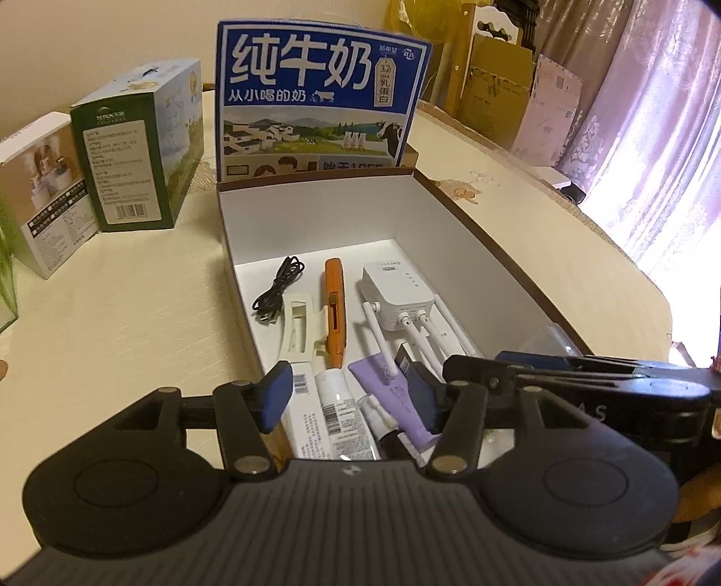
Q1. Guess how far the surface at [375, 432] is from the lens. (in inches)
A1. Approximately 10.7 in.

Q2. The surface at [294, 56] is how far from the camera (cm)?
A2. Somewhere near 27.4 cm.

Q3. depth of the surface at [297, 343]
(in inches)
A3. Around 12.4 in.

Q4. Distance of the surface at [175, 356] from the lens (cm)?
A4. It's roughly 30.0 cm from the lens.

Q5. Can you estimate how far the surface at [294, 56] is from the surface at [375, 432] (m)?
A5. roughly 0.363 m

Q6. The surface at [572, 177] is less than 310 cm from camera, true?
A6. yes

